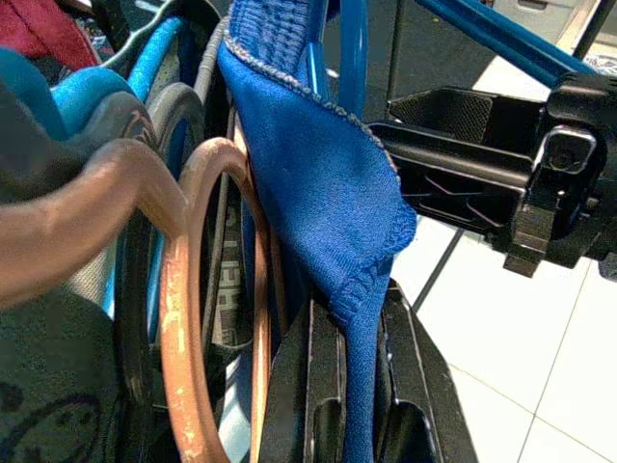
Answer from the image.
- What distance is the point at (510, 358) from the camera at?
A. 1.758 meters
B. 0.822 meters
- B.
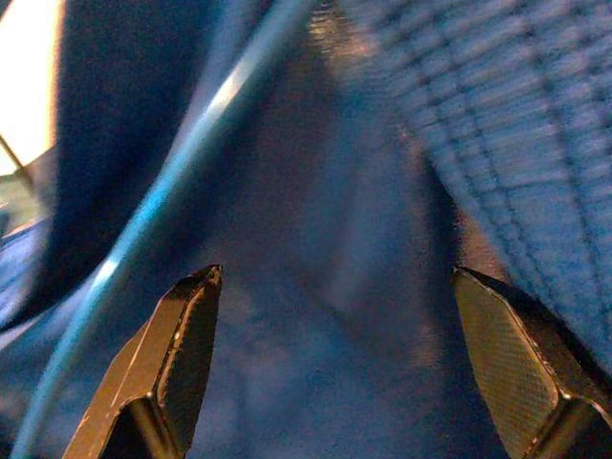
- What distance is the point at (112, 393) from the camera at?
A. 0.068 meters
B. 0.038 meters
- A.
